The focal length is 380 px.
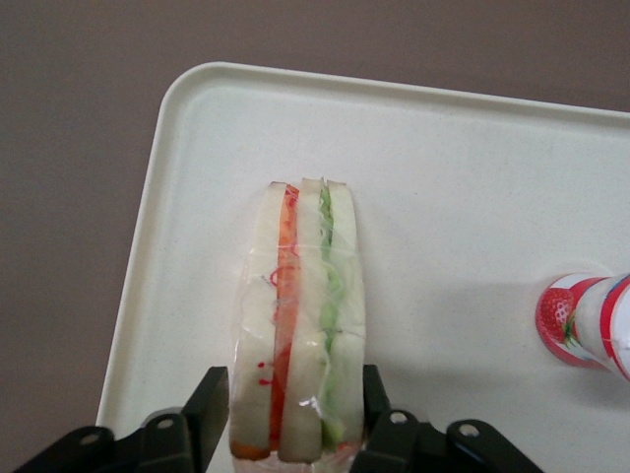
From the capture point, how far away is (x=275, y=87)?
23.2 centimetres

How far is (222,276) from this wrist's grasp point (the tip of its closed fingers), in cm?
8.1

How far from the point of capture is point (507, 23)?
0.234 m

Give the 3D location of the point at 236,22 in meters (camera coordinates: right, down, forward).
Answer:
(-0.052, -0.140, 0.243)

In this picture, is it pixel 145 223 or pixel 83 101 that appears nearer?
pixel 145 223

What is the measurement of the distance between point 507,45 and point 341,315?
206mm

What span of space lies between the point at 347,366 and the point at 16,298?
21.9 centimetres

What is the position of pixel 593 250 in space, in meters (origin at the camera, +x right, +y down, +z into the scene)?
(0.156, 0.005, 0.215)

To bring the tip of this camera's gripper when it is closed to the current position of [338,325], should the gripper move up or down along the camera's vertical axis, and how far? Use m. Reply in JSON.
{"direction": "up", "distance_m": 0.024}

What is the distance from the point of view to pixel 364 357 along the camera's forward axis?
0.214m

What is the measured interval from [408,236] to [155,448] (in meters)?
0.164

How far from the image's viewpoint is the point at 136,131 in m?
0.238

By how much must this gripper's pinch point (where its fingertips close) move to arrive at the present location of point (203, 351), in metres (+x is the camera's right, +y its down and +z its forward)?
(-0.054, 0.011, 0.056)

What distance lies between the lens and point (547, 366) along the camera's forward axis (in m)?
0.209

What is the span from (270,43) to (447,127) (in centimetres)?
12.2

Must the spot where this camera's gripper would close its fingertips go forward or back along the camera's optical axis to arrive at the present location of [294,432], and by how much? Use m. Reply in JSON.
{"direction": "back", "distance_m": 0.042}

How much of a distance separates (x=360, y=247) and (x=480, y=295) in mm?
73

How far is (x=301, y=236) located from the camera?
6.09 inches

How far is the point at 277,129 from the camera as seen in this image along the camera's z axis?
9.09 inches

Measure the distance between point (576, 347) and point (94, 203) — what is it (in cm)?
27.7

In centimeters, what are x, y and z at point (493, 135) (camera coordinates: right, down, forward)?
(10.4, -6.3, 22.4)

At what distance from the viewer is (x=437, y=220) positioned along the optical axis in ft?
0.723

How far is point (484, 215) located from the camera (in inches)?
8.64
